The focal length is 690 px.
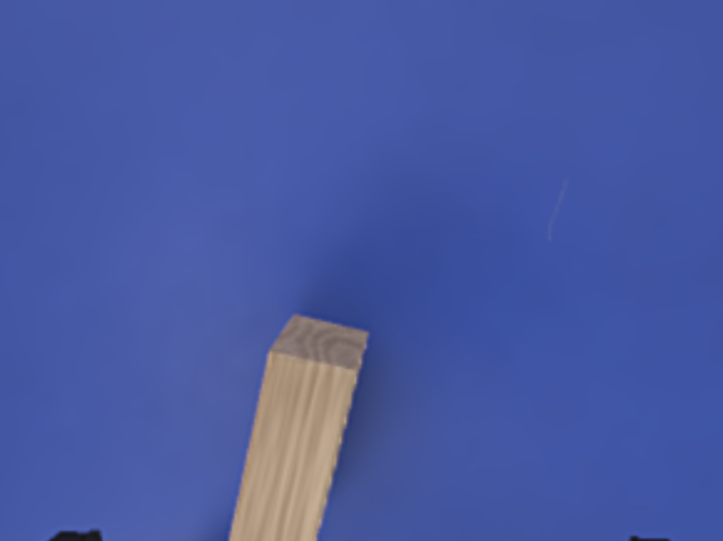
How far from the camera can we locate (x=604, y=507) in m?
0.221

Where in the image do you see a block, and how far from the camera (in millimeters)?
(295, 440), 188 millimeters

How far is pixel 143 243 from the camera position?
0.216 metres

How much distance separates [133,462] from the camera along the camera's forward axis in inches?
9.21

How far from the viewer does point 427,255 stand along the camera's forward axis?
0.681 feet
